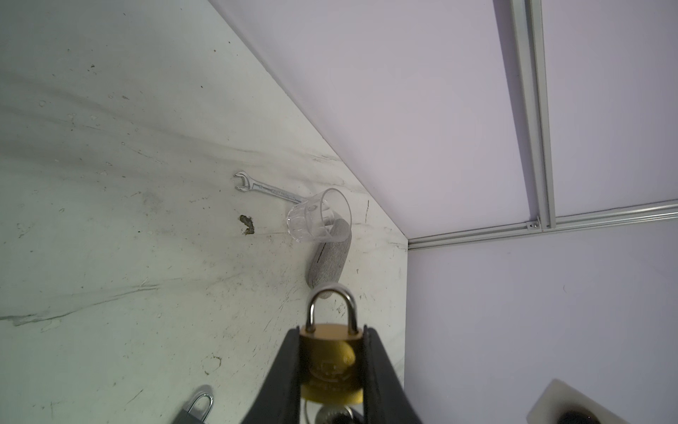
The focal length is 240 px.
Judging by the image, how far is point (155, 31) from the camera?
31.0 cm

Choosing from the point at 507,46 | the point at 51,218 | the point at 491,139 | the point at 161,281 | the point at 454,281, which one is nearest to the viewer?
the point at 51,218

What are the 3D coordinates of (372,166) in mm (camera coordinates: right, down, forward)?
(103, -104, 626)

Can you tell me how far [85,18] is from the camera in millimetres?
255

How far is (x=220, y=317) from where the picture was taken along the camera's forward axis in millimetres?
304

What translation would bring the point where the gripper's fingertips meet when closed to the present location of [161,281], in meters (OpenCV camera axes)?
(-0.188, 0.025, 0.169)

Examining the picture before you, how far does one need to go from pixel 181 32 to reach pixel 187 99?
0.096 meters

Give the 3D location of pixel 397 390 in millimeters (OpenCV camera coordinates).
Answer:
(17, 46, 64)

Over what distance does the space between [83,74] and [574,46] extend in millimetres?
624

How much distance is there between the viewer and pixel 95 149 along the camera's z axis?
241 mm

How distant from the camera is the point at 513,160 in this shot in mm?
537

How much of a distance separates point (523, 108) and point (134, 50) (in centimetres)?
59.9

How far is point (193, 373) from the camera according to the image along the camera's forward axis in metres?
0.270

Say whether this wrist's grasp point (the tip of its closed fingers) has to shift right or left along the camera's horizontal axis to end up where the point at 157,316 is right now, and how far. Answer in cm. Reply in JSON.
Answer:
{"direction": "left", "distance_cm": 18.7}

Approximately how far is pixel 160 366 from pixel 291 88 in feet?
1.550

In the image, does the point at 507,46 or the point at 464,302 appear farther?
the point at 464,302

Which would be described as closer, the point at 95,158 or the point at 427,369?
the point at 95,158

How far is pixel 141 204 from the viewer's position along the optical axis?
0.262 m

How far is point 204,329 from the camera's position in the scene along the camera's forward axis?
11.31 inches

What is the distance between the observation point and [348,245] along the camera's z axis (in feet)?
1.627

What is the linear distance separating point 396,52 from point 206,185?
368 mm

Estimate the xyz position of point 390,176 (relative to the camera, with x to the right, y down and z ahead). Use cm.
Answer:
(15.4, -8.1, 64.6)

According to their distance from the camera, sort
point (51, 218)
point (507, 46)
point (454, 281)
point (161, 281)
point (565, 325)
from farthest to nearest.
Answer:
point (454, 281) > point (565, 325) > point (507, 46) > point (161, 281) > point (51, 218)

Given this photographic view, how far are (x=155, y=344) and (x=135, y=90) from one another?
0.267m

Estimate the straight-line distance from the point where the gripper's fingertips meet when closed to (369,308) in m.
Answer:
0.519

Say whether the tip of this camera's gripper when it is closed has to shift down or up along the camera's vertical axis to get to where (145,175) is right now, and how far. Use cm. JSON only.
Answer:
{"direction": "up", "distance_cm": 8.6}
